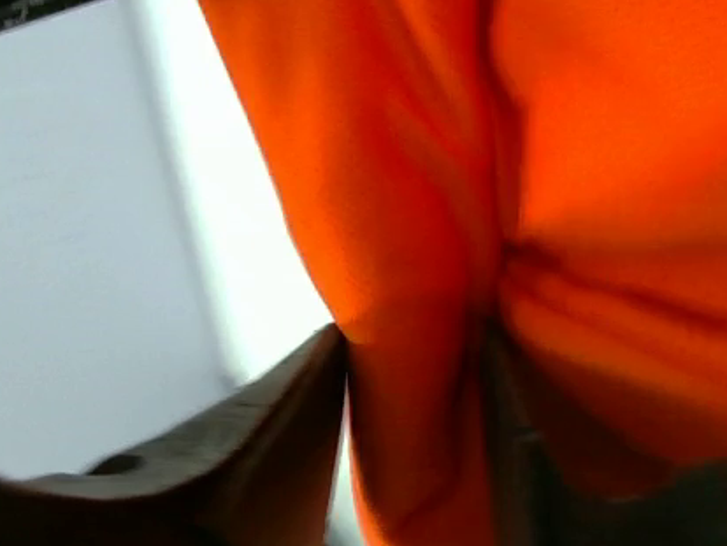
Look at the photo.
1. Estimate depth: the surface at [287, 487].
9.8 cm
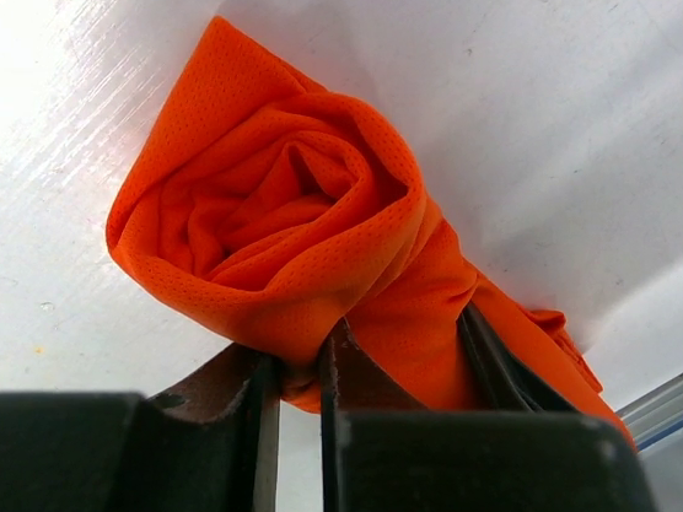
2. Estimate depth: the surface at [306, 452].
25.4 cm
